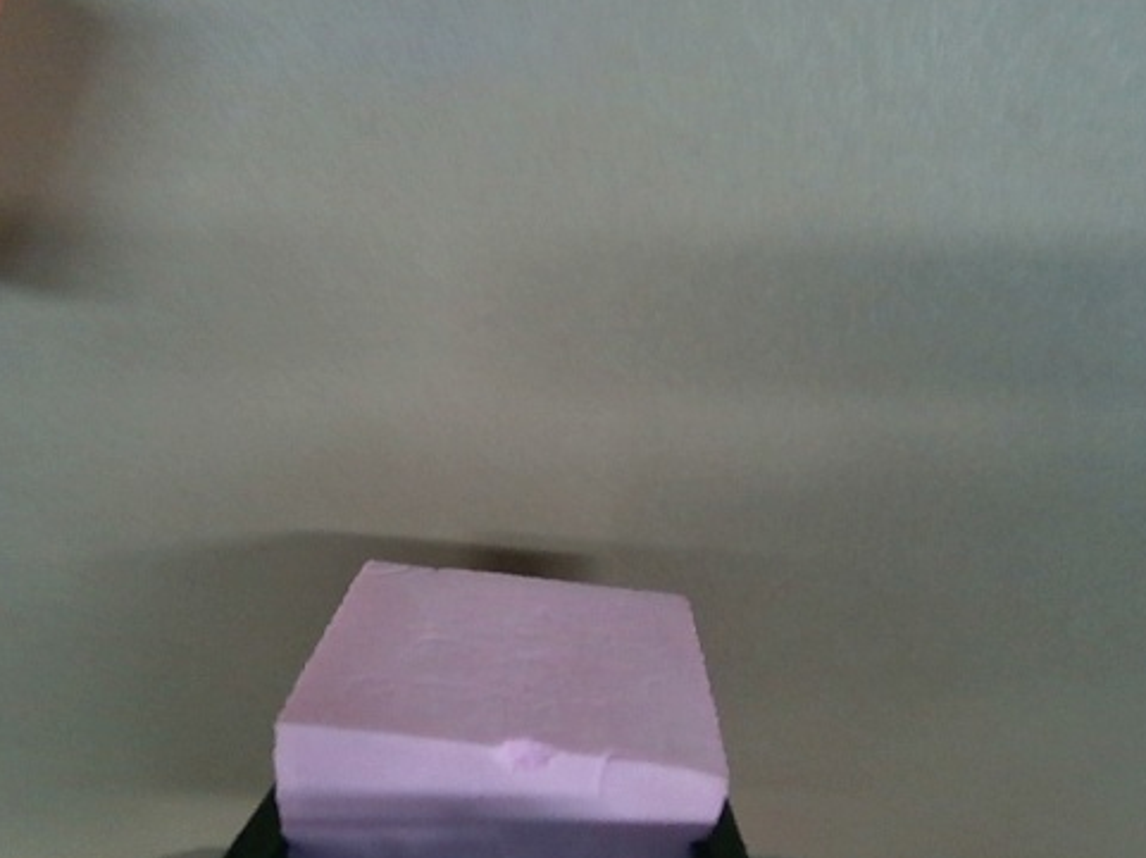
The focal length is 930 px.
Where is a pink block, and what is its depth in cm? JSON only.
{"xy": [501, 771], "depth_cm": 12.8}
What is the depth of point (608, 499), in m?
0.207
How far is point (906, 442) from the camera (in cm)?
20.6
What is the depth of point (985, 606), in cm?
22.2
